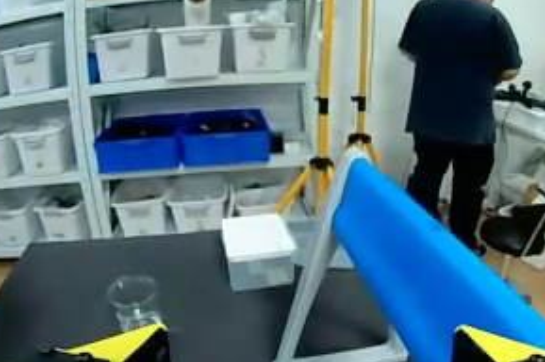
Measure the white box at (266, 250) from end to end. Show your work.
Physical size ≈ 10.5 cm
Edge pixels: (226, 256), (295, 246)
Size in the image = √((295 − 226)² + (256 − 246)²) = 70 px
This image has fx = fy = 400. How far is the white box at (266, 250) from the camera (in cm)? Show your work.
Depth = focal length × physical size ÷ size in the image = 400 × 10.5 ÷ 70 = 60.0 cm
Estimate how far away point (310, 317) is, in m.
0.543
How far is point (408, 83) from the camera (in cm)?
249.6
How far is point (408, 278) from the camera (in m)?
0.226
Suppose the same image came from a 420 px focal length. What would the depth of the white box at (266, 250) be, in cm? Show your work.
Depth = focal length × physical size ÷ size in the image = 420 × 10.5 ÷ 70 = 63.0 cm
